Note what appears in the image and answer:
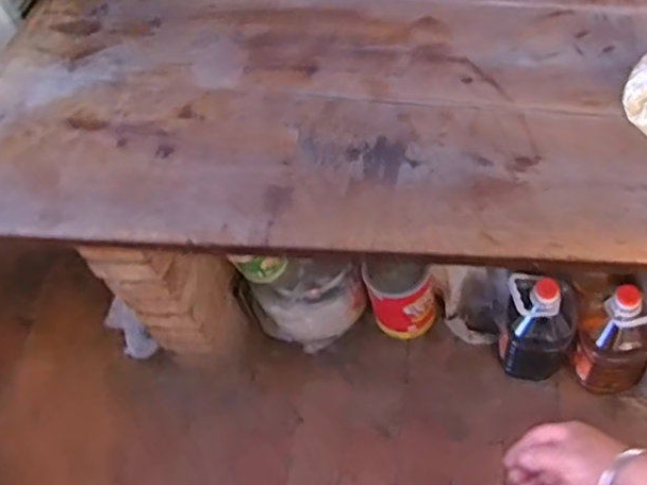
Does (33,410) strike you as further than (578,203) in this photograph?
Yes

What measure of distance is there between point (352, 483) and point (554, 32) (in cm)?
103.5

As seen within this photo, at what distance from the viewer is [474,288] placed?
162.5 centimetres

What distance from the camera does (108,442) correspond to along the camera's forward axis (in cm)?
164.4

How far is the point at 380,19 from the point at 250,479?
1.022 m

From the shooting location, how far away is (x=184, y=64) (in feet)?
3.812

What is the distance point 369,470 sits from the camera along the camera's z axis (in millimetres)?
1486

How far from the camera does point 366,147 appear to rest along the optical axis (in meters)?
0.991

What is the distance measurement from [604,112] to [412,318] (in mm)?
736

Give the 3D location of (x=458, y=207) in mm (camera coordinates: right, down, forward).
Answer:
(191, -49, 901)

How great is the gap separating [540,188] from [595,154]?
4.28 inches

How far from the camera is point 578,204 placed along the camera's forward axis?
872 mm

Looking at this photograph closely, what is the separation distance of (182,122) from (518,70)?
0.551 m

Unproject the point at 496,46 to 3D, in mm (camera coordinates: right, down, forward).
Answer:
(299, -340, 1081)

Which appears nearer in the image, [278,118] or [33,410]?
[278,118]

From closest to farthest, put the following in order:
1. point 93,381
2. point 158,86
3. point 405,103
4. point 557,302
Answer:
point 405,103, point 158,86, point 557,302, point 93,381

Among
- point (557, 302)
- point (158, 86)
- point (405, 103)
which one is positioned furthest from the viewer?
point (557, 302)

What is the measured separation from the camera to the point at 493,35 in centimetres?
109.7

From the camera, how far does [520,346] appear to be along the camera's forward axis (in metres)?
1.363

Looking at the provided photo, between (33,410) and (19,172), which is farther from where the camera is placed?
(33,410)

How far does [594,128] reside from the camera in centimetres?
94.1

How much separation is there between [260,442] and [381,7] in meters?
0.988

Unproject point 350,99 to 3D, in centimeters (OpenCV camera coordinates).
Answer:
(4.7, -23.1, 104.9)
